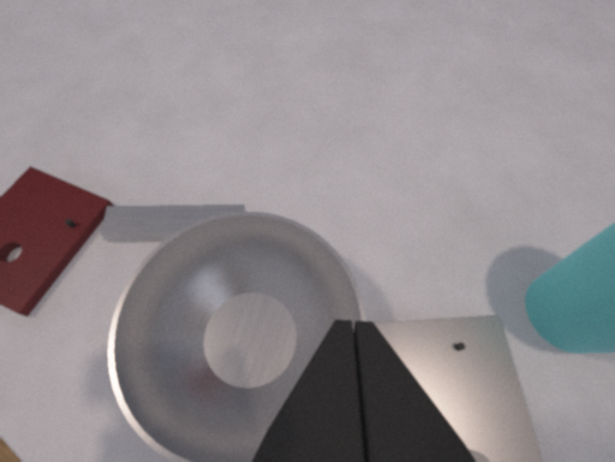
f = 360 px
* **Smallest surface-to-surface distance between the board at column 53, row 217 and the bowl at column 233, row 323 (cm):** 9.6
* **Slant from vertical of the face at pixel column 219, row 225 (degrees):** 7
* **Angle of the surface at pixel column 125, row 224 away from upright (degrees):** 90
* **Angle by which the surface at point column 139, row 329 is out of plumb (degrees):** 25
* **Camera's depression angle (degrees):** 64
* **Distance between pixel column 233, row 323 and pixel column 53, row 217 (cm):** 18.5
